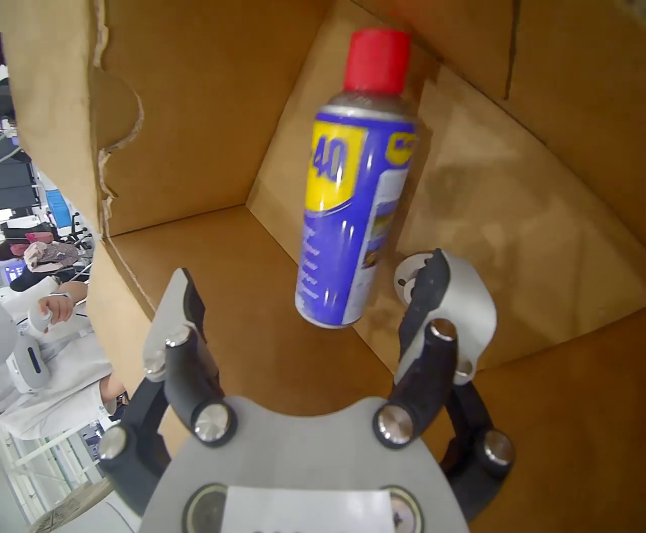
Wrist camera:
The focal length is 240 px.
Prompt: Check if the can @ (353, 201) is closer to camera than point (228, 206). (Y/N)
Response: Y

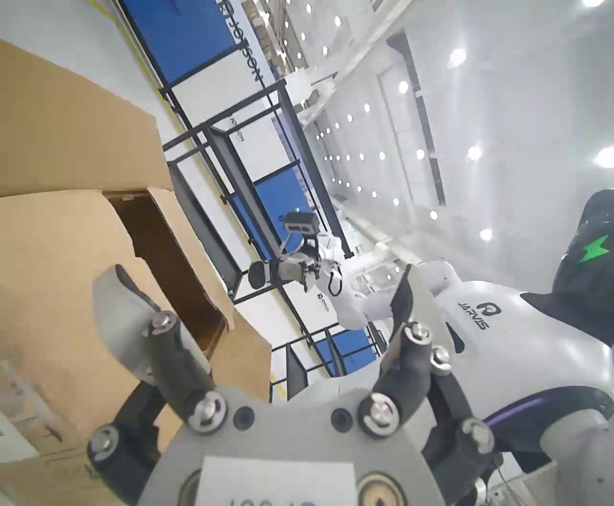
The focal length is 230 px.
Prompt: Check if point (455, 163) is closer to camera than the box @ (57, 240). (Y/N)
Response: N

